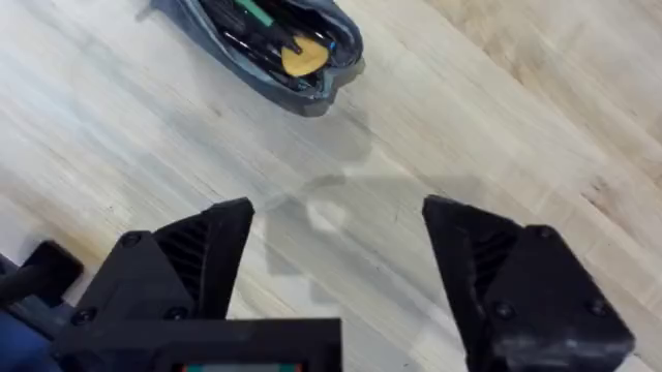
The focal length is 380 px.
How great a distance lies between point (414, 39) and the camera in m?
0.369

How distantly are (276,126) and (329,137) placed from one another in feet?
0.172

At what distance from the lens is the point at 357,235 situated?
0.375m

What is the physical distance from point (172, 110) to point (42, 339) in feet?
0.820

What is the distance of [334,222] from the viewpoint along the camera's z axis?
1.228 ft

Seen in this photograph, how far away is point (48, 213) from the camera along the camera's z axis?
14.34 inches

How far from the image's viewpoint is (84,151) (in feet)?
1.191

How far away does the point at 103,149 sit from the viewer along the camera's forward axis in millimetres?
363

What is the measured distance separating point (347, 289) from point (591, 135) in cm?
28.9

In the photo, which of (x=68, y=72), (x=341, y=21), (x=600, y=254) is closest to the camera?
(x=341, y=21)

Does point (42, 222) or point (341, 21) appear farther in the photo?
point (42, 222)

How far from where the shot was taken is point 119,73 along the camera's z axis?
36.1 cm

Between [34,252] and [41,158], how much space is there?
0.090 m

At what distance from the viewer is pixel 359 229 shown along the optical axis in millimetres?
375

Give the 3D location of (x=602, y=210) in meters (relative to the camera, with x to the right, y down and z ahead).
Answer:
(0.271, 0.030, 0.383)

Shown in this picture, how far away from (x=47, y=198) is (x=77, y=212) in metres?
0.031

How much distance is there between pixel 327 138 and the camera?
0.370m

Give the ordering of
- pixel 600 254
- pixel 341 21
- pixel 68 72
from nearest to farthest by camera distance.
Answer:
1. pixel 341 21
2. pixel 68 72
3. pixel 600 254

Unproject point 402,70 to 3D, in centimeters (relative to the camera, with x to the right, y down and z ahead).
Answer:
(6.6, -10.8, 37.0)

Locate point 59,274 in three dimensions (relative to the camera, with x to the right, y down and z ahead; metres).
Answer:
(-0.259, 0.088, 0.354)

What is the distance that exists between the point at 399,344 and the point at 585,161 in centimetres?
26.3

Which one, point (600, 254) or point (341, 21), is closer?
point (341, 21)

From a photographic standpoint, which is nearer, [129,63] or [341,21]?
[341,21]
